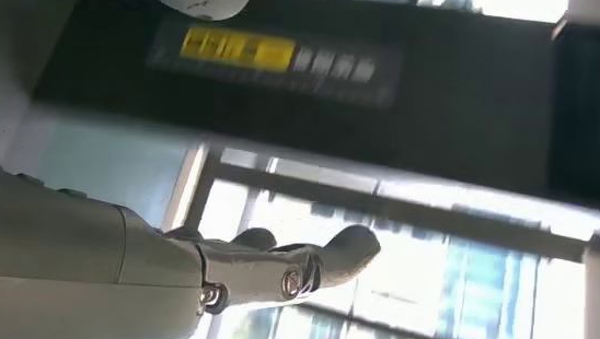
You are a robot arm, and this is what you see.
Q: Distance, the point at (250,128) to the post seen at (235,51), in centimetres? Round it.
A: 6 cm
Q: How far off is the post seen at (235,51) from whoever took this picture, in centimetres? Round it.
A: 33 cm
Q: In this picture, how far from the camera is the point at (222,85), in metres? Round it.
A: 0.32 m
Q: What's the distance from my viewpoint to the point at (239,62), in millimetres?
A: 329 mm
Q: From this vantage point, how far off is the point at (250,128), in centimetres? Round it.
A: 31 cm
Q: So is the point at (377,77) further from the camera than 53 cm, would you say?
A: no
